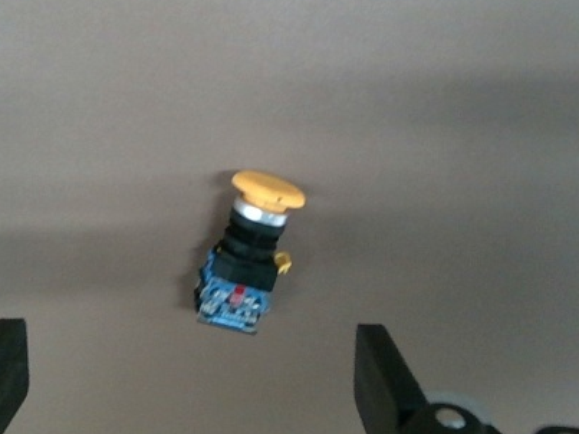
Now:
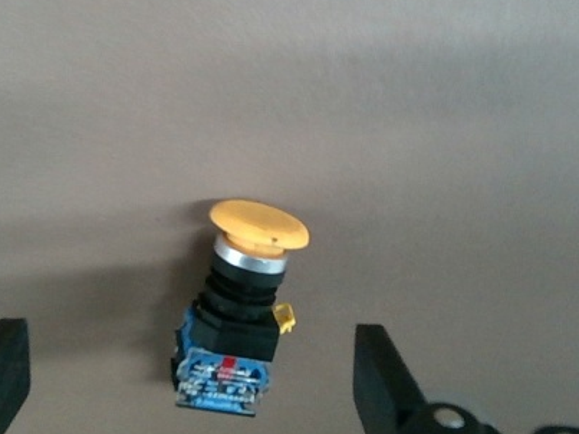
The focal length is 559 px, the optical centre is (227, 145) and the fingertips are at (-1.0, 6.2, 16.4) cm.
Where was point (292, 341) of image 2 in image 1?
[288, 278]
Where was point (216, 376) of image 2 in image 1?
[229, 300]
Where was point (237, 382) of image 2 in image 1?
[244, 306]
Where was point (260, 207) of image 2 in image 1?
[269, 176]
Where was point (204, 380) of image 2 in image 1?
[220, 302]
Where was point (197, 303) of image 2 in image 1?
[218, 246]
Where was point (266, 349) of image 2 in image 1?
[267, 283]
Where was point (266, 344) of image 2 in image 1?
[268, 279]
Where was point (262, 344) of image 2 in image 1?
[264, 278]
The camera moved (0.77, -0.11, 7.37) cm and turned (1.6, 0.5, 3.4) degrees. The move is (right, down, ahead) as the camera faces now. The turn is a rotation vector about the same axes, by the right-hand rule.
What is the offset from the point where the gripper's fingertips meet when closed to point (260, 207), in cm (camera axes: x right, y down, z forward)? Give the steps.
Match in image 1: (269, 176)
Lens distortion: small
Corrected for the turn = (269, 176) rotated by (-1.6, -0.5, -3.4) degrees = (266, 189)
Shift in y = 189 - 207 = -18 px
Pixels from centre = 189 - 145 = 44 px
Depth = (focal length × move down - pixels from centre × move ahead) / shift = (559 × (-0.11) - 44 × 7.37) / (-18) = (-61.49 - 324.28) / (-18) = -385.77 / (-18) = 21.4 cm
Right of the camera = (x - centre x) × depth / focal length = (260 - 227) × 21.4 / 559 = 1.3 cm
Down from the camera = (y - centre y) × depth / focal length = (207 - 145) × 21.4 / 559 = 2.4 cm
From the fingertips = (right, down, depth) - fingertips = (1.3, 2.4, 21.4) - (-1.0, 6.2, 16.4) = (2.3, -3.8, 5.0) cm
Between the fingers? no
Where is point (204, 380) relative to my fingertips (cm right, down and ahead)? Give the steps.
Match in image 1: (220, 302)
Lens distortion: small
Corrected for the turn = (220, 302) rotated by (-1.6, -0.5, -3.4) degrees = (225, 319)
Shift in y = 319 - 380 = -61 px
Pixels from centre = 319 - 145 = 174 px
Depth = (focal length × move down - pixels from centre × move ahead) / shift = (559 × (-0.11) - 174 × 7.37) / (-61) = (-61.49 - 1282.38) / (-61) = -1343.87 / (-61) = 22.0 cm
Right of the camera = (x - centre x) × depth / focal length = (204 - 227) × 22.0 / 559 = -0.9 cm
Down from the camera = (y - centre y) × depth / focal length = (380 - 145) × 22.0 / 559 = 9.2 cm
From the fingertips = (right, down, depth) - fingertips = (-0.9, 9.2, 22.0) - (-1.0, 6.2, 16.4) = (0.1, 3.0, 5.6) cm
Between the fingers? no
